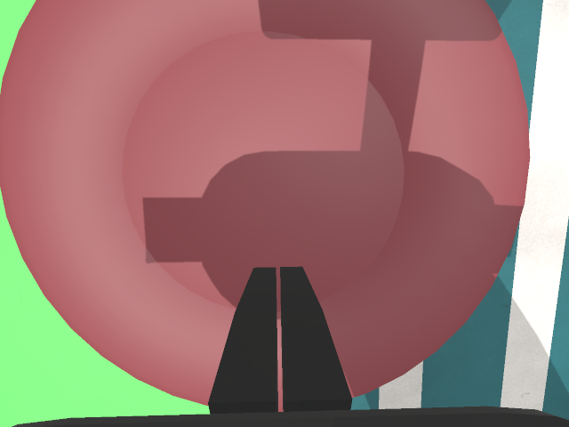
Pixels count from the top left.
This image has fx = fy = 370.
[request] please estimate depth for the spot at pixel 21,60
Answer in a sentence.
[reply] It's 5.3in away.
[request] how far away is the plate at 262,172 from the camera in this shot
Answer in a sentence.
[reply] The camera is 6.0in from the plate at 262,172.
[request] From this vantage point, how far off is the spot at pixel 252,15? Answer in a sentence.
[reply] It's roughly 5.4in from the lens.
